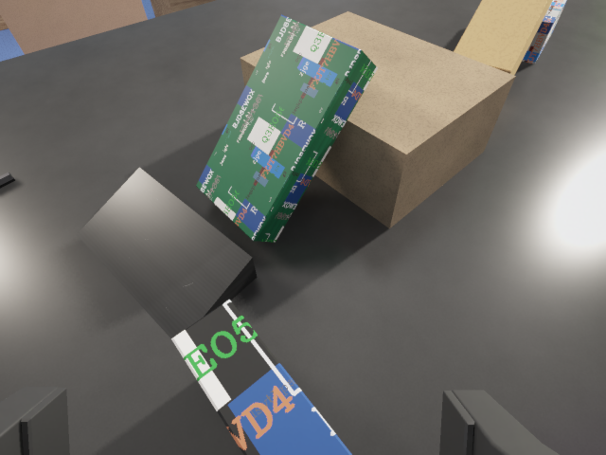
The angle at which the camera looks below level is 50°.
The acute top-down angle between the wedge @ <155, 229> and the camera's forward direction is 45°.
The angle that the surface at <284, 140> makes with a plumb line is 45°.
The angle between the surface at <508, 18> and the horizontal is 24°.
